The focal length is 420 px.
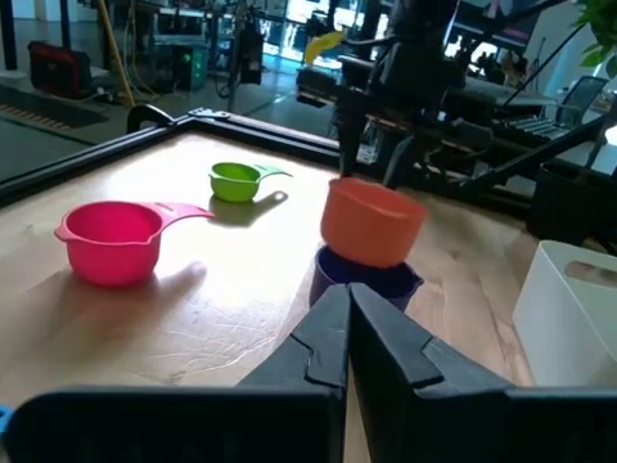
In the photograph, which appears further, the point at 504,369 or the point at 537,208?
the point at 537,208

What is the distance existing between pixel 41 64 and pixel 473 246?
15.379ft

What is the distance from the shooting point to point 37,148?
2.86 meters

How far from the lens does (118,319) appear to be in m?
0.32

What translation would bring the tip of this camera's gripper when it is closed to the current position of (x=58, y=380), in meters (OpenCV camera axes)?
(-0.167, 0.073, 0.148)

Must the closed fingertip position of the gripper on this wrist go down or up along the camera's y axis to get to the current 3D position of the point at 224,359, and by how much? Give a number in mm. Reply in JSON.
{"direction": "down", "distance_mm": 73}

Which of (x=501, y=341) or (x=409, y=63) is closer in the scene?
(x=409, y=63)

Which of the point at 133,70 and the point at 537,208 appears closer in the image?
the point at 537,208

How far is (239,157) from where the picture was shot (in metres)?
0.72

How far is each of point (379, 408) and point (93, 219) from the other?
0.34m

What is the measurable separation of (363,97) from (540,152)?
482 millimetres

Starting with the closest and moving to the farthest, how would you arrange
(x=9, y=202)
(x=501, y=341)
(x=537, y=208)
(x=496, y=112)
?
(x=501, y=341) < (x=9, y=202) < (x=537, y=208) < (x=496, y=112)

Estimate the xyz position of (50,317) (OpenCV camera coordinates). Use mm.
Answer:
(-190, 63, 304)

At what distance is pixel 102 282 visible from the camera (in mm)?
339

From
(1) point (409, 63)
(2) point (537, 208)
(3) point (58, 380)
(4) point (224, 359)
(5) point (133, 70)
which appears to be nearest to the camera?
(3) point (58, 380)

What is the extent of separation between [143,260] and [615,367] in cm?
34.2

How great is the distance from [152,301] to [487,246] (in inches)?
17.99

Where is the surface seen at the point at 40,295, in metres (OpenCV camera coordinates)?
(-0.209, 0.050, 0.322)

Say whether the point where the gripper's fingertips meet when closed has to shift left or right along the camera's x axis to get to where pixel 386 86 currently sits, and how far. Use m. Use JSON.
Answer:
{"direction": "right", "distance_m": 0.056}

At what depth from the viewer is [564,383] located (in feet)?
0.97

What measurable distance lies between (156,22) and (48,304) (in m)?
4.68

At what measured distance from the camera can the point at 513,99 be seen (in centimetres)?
121.0

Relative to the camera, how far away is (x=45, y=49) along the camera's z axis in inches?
153.77

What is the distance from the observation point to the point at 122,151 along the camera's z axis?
0.61m

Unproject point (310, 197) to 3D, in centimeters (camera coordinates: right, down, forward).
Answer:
(0.3, -5.0, 61.7)

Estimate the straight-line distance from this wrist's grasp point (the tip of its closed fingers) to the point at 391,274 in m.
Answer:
0.23

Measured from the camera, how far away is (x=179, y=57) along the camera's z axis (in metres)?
4.49
